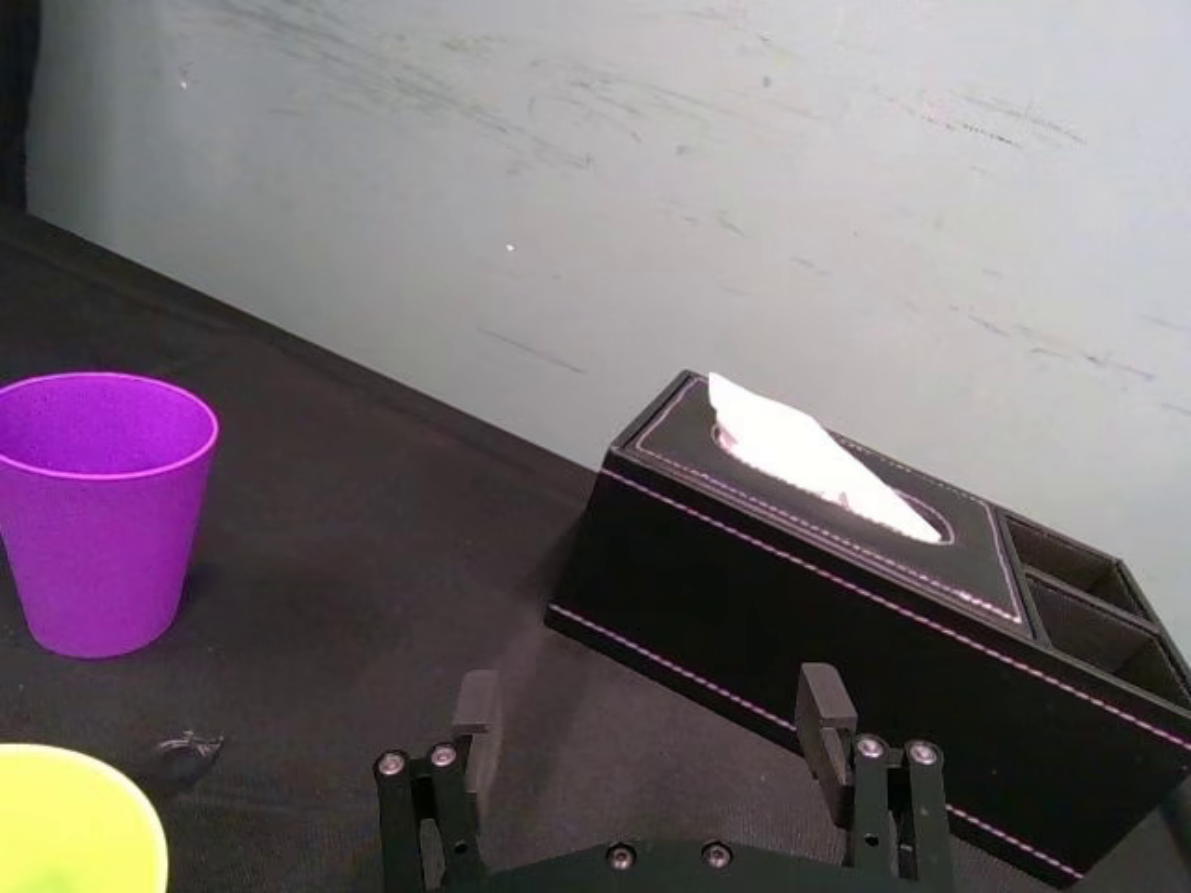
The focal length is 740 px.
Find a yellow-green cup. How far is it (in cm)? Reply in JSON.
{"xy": [80, 828], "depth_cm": 14.0}
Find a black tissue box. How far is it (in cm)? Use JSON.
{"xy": [1002, 642], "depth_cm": 26.0}
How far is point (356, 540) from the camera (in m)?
0.339
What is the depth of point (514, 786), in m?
0.256
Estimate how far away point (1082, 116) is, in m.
0.522
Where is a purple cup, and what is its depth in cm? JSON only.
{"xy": [105, 451], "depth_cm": 25.8}
